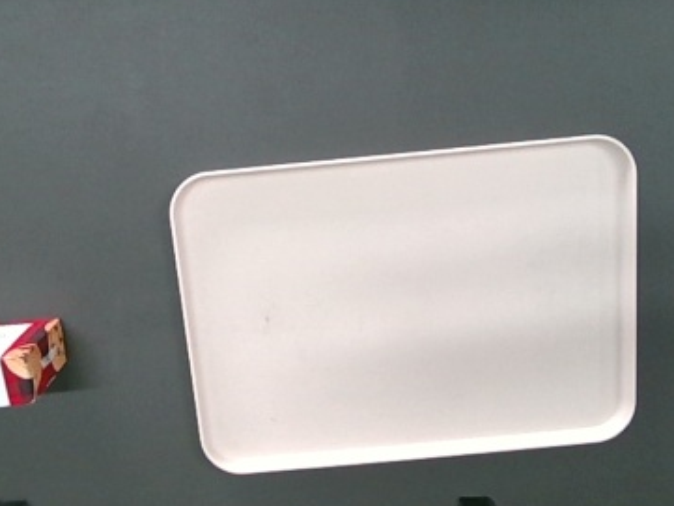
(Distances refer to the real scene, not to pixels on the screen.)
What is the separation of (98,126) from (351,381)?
0.296 meters

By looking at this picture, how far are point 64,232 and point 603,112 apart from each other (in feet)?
1.463

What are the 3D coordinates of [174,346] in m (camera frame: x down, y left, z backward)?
(0.079, 0.138, -0.605)

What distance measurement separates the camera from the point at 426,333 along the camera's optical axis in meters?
0.610

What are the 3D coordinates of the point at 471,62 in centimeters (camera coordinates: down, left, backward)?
(-14.9, -10.5, -57.8)

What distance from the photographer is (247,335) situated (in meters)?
0.604

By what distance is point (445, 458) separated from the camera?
2.077ft

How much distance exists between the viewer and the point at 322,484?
2.075 feet

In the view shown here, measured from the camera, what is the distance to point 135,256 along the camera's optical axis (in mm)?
591

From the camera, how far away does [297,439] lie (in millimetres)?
622

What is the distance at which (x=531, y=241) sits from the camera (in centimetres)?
60.1

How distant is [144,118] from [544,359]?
1.262 feet

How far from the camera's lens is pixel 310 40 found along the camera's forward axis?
56.9 cm

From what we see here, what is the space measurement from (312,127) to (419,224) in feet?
0.382

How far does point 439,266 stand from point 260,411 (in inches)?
7.70

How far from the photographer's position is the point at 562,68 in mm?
584

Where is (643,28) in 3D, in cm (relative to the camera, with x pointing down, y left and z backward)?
(-17.5, -23.8, -58.3)

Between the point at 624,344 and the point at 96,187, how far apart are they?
0.457m
